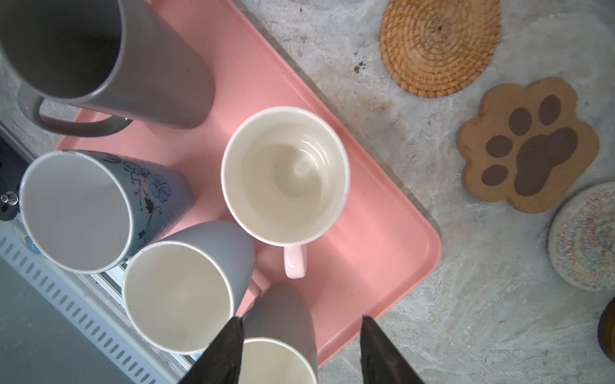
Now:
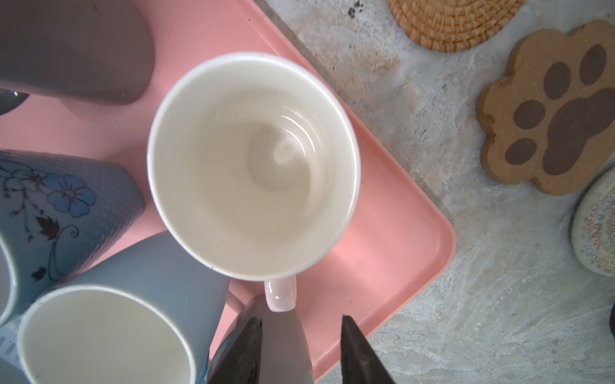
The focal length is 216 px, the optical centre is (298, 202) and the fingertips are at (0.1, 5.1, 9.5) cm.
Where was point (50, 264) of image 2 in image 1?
[146, 229]
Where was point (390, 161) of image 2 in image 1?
[384, 177]
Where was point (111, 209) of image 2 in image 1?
[177, 201]
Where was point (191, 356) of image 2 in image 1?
[232, 297]
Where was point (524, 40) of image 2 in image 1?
[491, 90]
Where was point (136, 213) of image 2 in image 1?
[189, 206]
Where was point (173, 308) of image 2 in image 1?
[223, 262]
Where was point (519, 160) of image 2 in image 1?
[494, 182]
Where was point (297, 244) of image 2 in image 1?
[307, 227]
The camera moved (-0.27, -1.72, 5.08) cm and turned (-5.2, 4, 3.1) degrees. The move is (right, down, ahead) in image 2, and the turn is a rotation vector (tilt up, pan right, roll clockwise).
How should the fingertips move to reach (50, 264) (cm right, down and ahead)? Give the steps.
In image 1: (146, 229)
Lens distortion: small
Corrected for the turn = (146, 229) rotated by (5.2, -4, -3.1) degrees = (125, 219)
Disparity in x = 125 - 50 = 75 px
Pixels from centre = 125 - 298 = -173 px
Depth = (focal length × move right - pixels from centre × move ahead) / disparity = (216 × (-0.27) - (-173) × 5.08) / 75 = (-58.32 - (-878.84)) / 75 = 820.52 / 75 = 10.9 cm
Right of the camera ≈ -12.6 cm
Down from the camera ≈ 2.9 cm
From the fingertips = (right, down, depth) - fingertips = (-12.6, 2.9, 10.9) - (0.1, 5.1, 9.5) = (-12.7, -2.2, 1.4) cm
Would the fingertips close on that exact spot? no
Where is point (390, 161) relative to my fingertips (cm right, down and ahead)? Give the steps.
In image 1: (384, 177)
Lens distortion: small
Corrected for the turn = (384, 177) rotated by (5.2, -4, -3.1) degrees = (366, 154)
Disparity in x = 366 - 390 = -24 px
Pixels from centre = 366 - 298 = 68 px
Depth = (focal length × move right - pixels from centre × move ahead) / disparity = (216 × (-0.27) - 68 × 5.08) / (-24) = (-58.32 - 345.44) / (-24) = -403.76 / (-24) = 16.8 cm
Right of the camera ≈ 7.2 cm
Down from the camera ≈ -3.0 cm
From the fingertips = (right, down, depth) - fingertips = (7.2, -3.0, 16.8) - (0.1, 5.1, 9.5) = (7.1, -8.1, 7.3) cm
Would the fingertips close on that exact spot? no
